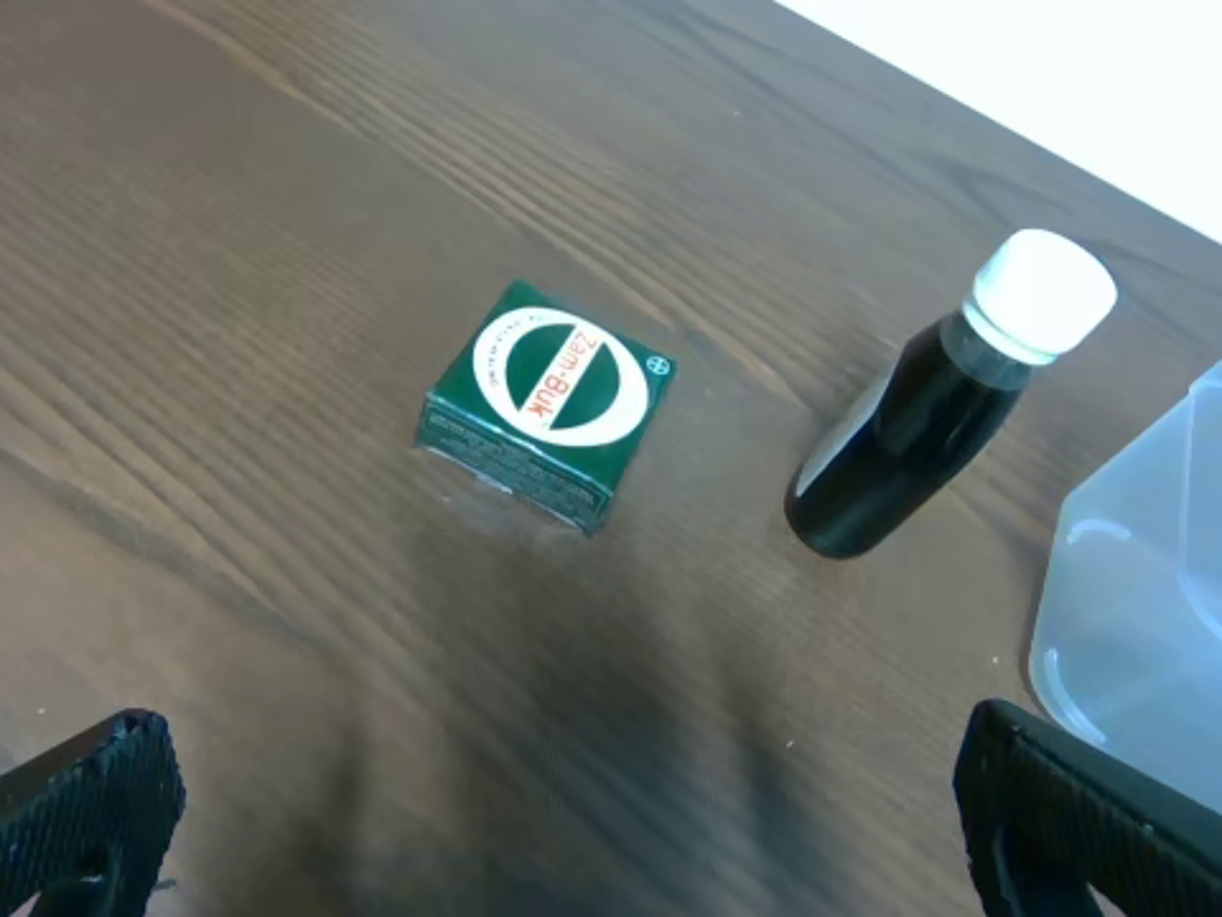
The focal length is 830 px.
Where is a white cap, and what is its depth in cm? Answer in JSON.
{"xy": [1042, 289], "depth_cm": 20.2}
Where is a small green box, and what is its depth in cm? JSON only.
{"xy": [546, 396], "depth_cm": 25.1}
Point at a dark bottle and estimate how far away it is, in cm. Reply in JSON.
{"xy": [917, 424], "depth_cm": 23.4}
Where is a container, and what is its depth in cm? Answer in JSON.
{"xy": [1195, 625], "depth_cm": 21.9}
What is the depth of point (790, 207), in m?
0.40
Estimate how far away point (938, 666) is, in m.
0.26
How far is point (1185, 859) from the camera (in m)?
0.06
